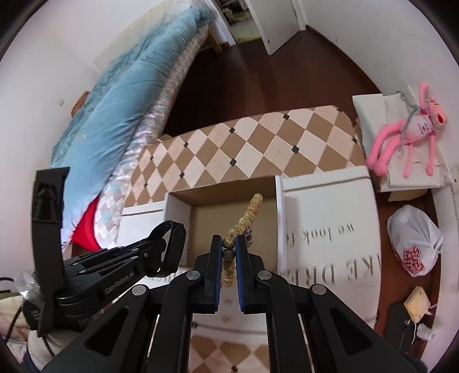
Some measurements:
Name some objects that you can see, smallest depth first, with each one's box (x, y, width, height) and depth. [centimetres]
- open cardboard box: [164, 176, 122, 96], 31.9 cm
- blue blanket: [51, 7, 160, 240], 40.6 cm
- red cushion: [72, 196, 29, 55], 41.5 cm

